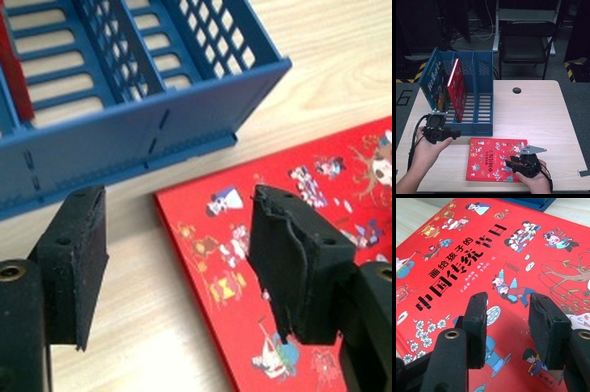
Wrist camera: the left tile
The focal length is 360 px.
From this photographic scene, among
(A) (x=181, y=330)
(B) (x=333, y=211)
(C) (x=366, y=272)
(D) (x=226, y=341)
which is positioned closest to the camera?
(C) (x=366, y=272)

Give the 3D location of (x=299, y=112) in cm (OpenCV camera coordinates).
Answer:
(9.5, -7.8, 34.4)

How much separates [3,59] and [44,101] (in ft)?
0.250

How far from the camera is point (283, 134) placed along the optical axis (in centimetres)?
32.9

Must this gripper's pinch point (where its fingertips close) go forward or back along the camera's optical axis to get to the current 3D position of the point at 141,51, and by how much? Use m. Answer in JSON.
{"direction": "forward", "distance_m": 0.100}

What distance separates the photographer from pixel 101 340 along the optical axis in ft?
0.745

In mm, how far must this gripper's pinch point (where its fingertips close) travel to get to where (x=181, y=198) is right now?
135

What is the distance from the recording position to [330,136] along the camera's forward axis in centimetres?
31.3

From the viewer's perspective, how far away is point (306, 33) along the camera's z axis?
1.257 feet

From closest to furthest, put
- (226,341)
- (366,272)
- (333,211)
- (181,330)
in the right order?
1. (366,272)
2. (226,341)
3. (181,330)
4. (333,211)

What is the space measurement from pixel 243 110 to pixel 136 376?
198 millimetres

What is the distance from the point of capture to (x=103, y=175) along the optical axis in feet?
0.844

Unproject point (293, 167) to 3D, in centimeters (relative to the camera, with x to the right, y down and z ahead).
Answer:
(7.4, -2.2, 28.9)

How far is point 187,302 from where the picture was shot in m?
0.253

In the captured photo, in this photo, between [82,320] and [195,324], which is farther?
[195,324]

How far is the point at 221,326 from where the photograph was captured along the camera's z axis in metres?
0.227

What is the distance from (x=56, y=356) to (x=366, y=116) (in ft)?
1.132

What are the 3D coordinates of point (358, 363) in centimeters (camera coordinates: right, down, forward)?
(3.1, 3.2, 7.2)

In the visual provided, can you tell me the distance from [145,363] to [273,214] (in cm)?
18.0

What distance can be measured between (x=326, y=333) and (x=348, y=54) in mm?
377

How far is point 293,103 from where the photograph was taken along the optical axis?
0.345 meters

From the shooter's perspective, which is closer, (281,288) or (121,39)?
(281,288)

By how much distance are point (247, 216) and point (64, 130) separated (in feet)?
0.471

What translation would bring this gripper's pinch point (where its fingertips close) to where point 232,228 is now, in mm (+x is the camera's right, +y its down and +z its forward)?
(30, 15, 139)

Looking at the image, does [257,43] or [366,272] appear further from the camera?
[257,43]

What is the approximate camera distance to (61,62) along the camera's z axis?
28.5 centimetres

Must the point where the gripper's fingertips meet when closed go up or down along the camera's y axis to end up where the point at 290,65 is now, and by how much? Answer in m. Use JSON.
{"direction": "up", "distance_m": 0.088}
